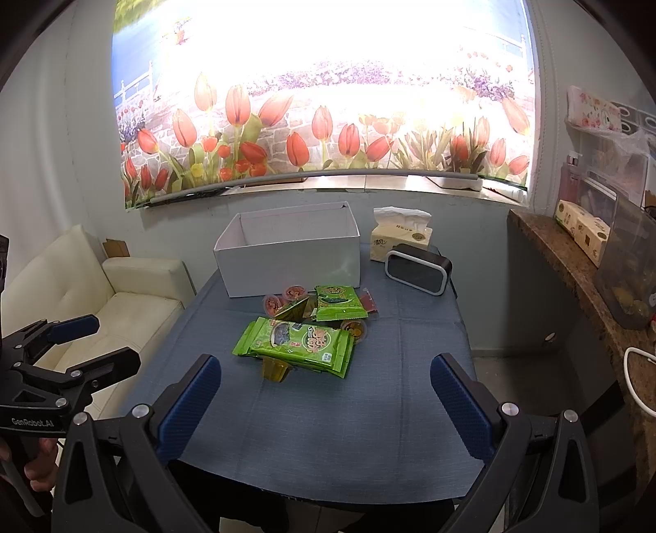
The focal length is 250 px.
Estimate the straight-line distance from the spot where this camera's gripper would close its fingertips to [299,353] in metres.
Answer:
0.23

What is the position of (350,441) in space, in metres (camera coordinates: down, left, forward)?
(0.203, -0.035, 0.277)

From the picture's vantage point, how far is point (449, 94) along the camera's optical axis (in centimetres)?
47.3

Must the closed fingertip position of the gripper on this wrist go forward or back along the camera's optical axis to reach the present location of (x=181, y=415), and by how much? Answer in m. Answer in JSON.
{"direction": "back", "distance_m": 0.058}

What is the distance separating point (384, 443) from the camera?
26.8cm

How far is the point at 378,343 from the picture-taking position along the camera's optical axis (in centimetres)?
40.5

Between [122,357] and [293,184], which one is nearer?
[122,357]

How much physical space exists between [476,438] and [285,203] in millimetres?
772

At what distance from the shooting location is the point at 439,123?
53.5cm

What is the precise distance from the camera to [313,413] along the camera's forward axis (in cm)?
31.4

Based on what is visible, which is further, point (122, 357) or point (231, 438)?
point (231, 438)

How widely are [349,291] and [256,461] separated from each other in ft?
1.09

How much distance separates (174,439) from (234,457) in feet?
0.90

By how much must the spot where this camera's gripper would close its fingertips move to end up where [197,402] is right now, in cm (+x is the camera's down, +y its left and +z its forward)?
(1.1, 5.1, -4.6)

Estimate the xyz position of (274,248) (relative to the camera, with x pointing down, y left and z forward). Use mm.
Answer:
(-65, 92, 462)

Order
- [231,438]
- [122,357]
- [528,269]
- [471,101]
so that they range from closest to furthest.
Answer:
[122,357] < [231,438] < [471,101] < [528,269]

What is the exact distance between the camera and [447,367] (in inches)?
3.67

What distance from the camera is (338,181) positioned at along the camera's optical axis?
75.6cm

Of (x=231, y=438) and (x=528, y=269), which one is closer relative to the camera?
(x=231, y=438)

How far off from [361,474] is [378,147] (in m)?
0.71

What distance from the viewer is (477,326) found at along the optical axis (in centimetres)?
89.0

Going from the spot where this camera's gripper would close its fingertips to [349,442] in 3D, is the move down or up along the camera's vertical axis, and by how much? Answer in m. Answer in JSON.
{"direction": "down", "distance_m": 0.167}

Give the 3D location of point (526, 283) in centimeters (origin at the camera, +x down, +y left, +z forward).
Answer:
(-0.1, -76.8, 72.6)

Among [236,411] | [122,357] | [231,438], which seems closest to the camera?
[122,357]

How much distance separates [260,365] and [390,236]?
38.4 cm

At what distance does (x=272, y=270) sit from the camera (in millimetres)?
490

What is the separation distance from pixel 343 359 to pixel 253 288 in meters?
0.26
